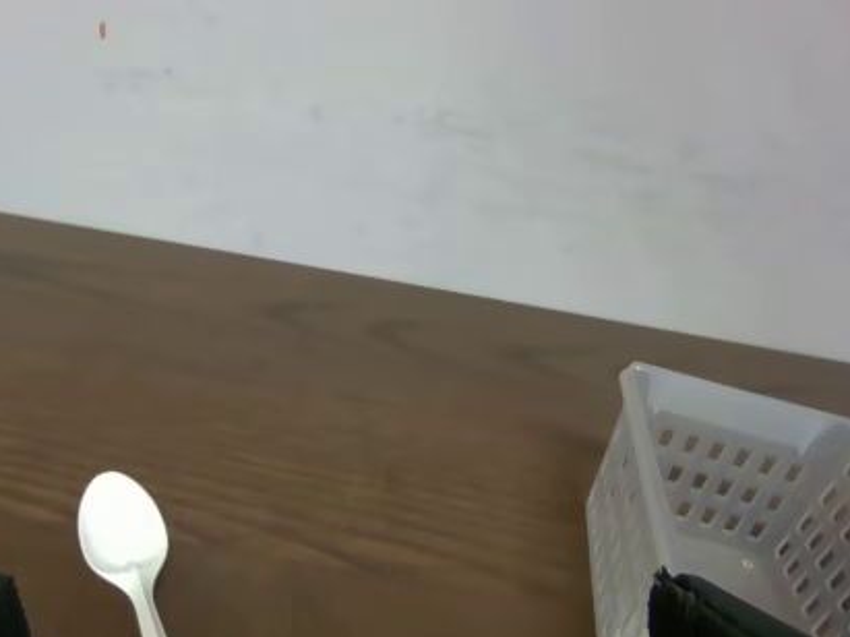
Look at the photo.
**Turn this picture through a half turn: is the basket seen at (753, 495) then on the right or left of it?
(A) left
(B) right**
A

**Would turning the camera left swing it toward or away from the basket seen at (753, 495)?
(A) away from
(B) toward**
A

